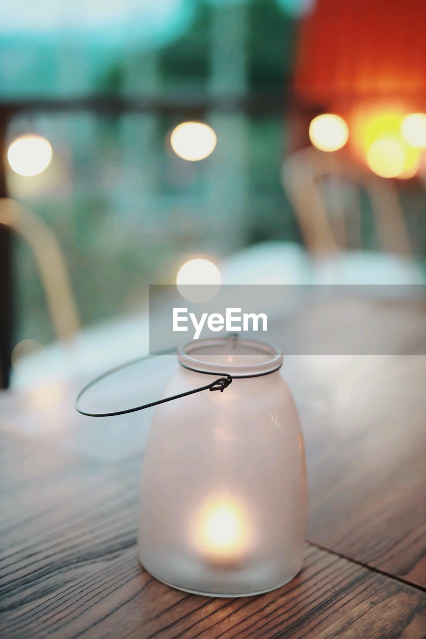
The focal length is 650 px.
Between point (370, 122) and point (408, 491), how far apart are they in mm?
3245

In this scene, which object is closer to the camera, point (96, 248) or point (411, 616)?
point (411, 616)

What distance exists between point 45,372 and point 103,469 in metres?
1.73

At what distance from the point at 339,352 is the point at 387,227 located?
1.59 meters

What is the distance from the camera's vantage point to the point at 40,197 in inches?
92.9

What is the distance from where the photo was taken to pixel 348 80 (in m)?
3.64

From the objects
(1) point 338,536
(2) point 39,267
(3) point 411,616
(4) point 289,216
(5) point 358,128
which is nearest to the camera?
(3) point 411,616

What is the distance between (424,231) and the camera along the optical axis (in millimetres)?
2426

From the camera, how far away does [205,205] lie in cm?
315

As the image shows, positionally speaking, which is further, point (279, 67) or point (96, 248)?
point (279, 67)

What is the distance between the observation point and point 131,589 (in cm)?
42

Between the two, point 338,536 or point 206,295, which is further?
point 206,295

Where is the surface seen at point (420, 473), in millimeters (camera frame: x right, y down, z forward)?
(195, 145, 608)

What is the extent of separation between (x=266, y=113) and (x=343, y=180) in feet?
2.55

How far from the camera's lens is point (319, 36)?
3594mm

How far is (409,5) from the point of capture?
3.43 meters

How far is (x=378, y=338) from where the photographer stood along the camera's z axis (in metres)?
1.05

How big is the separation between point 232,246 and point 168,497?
2.91 m

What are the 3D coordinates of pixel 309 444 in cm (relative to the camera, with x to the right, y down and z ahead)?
(10, 13, 65)

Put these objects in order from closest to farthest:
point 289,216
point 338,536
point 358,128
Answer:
point 338,536, point 289,216, point 358,128

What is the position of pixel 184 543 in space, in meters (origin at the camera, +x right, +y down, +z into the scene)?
(-0.02, 0.14, 0.41)

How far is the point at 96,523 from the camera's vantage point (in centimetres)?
50

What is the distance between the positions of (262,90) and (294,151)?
1.64ft
